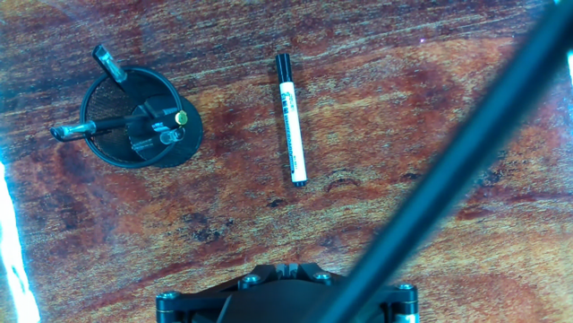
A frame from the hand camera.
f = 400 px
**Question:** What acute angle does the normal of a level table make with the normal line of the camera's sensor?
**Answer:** about 3 deg

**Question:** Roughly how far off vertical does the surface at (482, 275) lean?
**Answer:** about 90 deg

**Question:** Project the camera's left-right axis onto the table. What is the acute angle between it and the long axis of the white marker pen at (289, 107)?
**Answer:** about 83 deg

